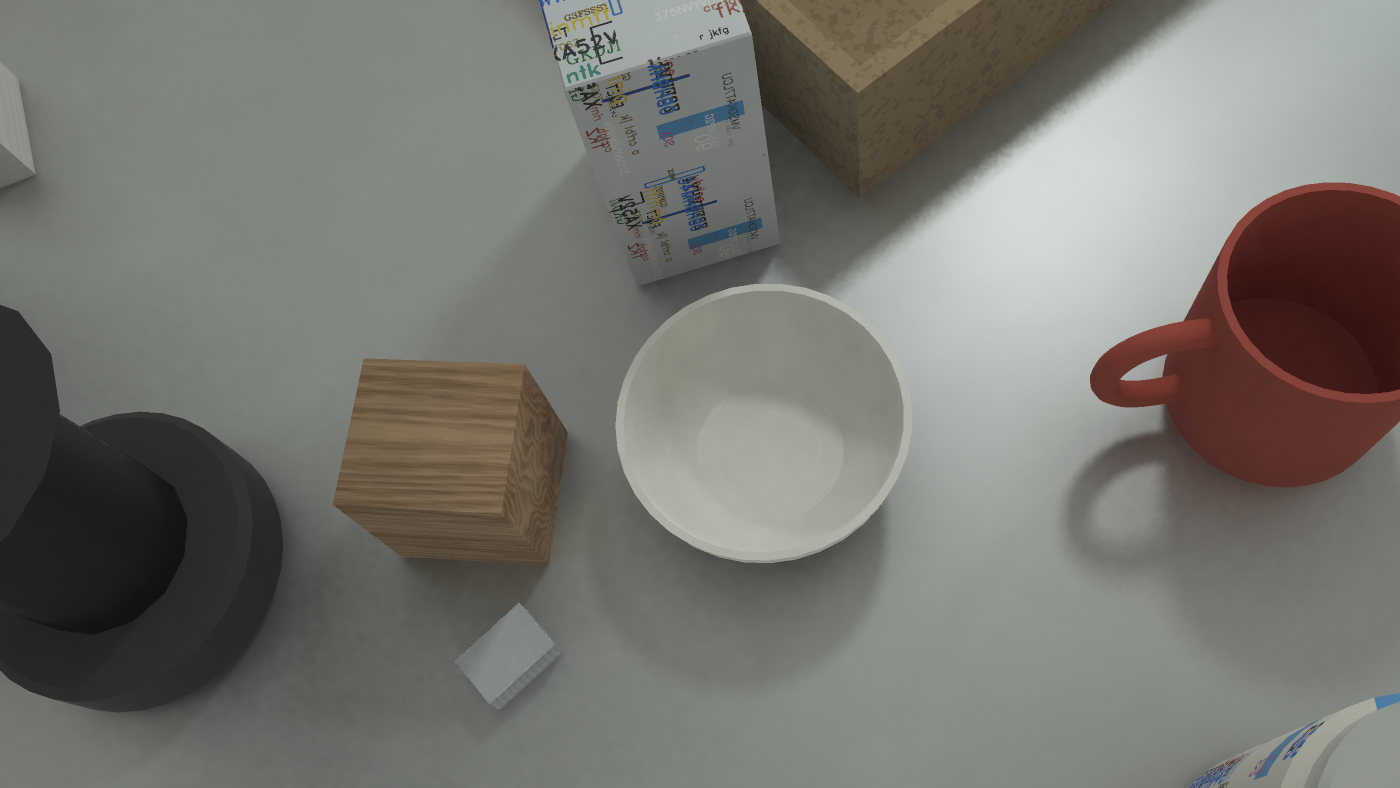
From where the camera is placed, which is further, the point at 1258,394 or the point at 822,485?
the point at 822,485

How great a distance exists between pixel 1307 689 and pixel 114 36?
0.611m

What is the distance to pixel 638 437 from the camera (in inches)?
18.64

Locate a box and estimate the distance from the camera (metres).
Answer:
[669,126], 0.436 metres

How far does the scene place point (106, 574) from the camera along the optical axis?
1.422 ft

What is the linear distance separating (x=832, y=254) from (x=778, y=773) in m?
0.212

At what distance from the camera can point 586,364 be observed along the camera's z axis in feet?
1.705

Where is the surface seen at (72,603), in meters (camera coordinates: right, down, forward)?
(-0.219, 0.073, 0.433)

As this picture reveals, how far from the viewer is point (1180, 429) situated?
0.474m

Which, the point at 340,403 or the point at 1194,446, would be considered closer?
the point at 1194,446

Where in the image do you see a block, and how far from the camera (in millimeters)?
[453,461], 435 millimeters

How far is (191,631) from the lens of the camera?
1.506 feet

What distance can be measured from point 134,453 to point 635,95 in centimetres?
24.8

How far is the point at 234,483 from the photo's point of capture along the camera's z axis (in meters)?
0.481

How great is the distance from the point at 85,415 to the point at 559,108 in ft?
0.817

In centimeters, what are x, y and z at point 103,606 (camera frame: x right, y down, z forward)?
(-21.4, 7.6, 44.4)

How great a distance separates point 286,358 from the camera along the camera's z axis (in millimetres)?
539

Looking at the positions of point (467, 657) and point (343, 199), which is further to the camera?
point (343, 199)

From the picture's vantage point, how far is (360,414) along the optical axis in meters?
0.446
